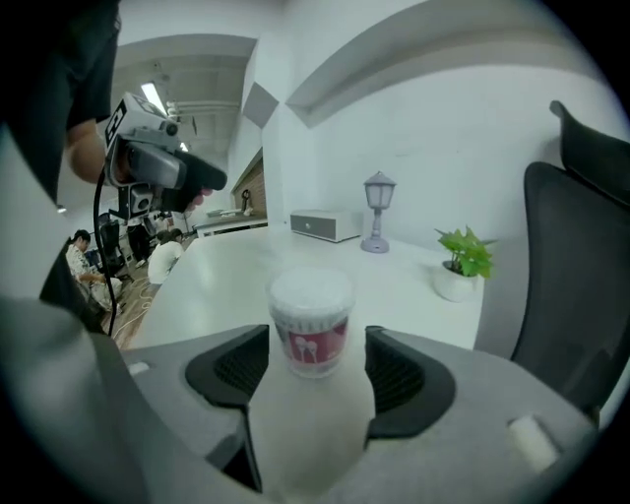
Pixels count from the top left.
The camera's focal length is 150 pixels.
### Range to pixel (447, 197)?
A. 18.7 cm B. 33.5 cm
B.

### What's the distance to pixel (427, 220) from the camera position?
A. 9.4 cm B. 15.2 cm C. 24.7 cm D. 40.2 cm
D.

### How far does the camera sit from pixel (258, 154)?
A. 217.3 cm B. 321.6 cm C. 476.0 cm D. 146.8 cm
D.

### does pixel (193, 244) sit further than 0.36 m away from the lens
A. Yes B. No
A.

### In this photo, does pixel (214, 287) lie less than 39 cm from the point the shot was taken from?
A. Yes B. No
A.

